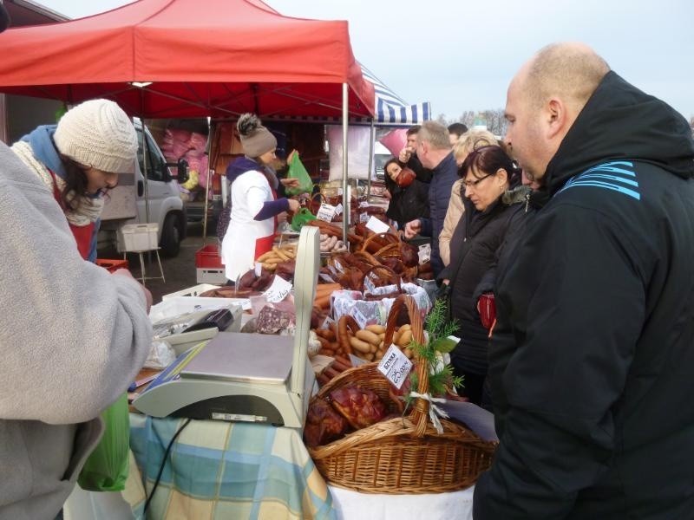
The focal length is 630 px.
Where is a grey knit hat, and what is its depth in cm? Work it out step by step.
Location: (98, 137)
Opposite edges: (61, 118), (136, 155)
Span in pixels = √((136 - 61)² + (155 - 118)²) = 84 px
Actual span ≈ 25.7 cm
Depth = focal length · actual span / span in pixels = 630 · 25.7 / 84 = 192.8 cm
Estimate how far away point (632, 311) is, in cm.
104.5
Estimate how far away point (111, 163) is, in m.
1.970
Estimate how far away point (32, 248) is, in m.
0.870
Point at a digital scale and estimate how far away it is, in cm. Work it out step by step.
Location: (245, 367)
Opposite edges: (152, 415), (318, 266)
Span in pixels = √((318 - 152)² + (415 - 266)²) = 223 px
Actual span ≈ 50.8 cm
Depth = focal length · actual span / span in pixels = 630 · 50.8 / 223 = 143.5 cm
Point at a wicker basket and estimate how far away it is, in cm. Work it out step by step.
Location: (401, 438)
Opposite edges: (350, 370), (441, 491)
Span in pixels = √((441 - 350)² + (491 - 370)²) = 151 px
Actual span ≈ 34.0 cm
Depth = focal length · actual span / span in pixels = 630 · 34.0 / 151 = 141.9 cm
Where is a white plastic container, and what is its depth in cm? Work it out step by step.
Location: (191, 306)
Opposite edges: (149, 310), (248, 300)
Span in pixels = √((248 - 149)² + (310 - 300)²) = 100 px
Actual span ≈ 34.8 cm
Depth = focal length · actual span / span in pixels = 630 · 34.8 / 100 = 219.2 cm
